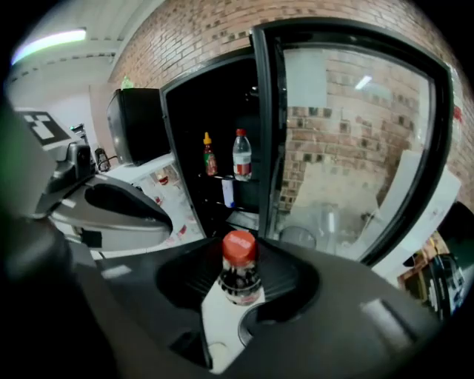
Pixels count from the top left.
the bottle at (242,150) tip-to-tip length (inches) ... 6.8
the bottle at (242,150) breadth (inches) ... 2.4
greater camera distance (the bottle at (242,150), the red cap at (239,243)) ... bottle
